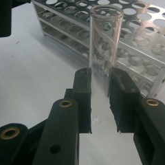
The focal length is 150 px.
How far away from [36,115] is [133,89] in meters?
0.156

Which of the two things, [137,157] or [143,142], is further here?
[137,157]

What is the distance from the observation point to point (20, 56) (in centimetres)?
27.7

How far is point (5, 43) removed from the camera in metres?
0.304

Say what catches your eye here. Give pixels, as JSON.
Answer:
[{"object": "clear test tube", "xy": [102, 51]}]

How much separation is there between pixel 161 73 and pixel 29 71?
19.6 cm

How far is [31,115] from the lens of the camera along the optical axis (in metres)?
0.200

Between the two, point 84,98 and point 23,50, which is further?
point 23,50

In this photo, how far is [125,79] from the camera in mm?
86

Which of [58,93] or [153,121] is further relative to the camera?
[58,93]

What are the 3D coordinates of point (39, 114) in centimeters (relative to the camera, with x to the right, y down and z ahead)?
(-5.7, 4.2, 20.0)

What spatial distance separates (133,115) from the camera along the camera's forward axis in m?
0.078

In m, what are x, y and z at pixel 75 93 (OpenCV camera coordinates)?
(-0.003, 0.006, 0.078)

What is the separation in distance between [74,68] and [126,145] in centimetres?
13.8

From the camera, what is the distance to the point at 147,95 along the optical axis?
0.185 metres

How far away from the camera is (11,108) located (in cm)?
21.0

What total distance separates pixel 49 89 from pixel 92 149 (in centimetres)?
10.7

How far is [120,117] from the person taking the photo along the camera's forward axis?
79mm
